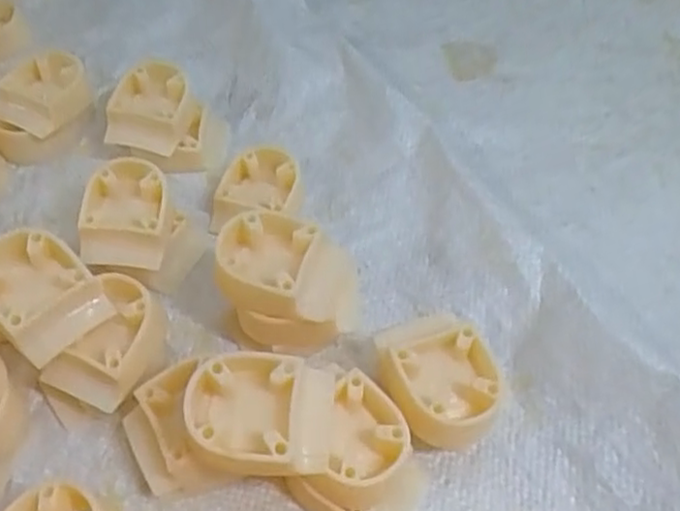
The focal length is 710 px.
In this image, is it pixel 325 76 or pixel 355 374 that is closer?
pixel 355 374

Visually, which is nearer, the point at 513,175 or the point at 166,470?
the point at 166,470

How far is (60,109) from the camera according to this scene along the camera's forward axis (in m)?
0.465

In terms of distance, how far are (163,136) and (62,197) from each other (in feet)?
0.236

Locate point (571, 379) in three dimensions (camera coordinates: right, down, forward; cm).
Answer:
(11.4, 6.1, 35.5)

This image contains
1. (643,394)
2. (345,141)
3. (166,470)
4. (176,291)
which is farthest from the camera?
(345,141)

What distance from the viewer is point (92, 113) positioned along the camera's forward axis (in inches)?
18.35

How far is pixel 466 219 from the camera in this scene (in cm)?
41.9

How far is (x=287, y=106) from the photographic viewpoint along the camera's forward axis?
0.466 meters

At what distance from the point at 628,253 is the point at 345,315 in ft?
0.537

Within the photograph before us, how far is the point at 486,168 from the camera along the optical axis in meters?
0.454

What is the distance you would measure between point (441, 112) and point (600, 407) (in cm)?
22.3

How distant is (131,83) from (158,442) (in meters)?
0.238

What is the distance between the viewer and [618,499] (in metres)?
0.324

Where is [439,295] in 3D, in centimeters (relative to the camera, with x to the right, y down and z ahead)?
(5.5, 2.2, 39.4)

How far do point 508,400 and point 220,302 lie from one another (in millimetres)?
160

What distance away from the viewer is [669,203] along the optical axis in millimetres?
437

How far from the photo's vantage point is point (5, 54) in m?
0.500

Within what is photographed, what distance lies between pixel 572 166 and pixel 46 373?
0.343 metres

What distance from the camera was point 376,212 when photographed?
424 millimetres

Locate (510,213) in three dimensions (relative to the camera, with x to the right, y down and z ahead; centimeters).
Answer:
(9.9, -2.4, 42.0)

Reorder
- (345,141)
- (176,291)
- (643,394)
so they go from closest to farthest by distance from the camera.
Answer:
(643,394) → (176,291) → (345,141)

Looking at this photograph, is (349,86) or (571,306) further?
(349,86)
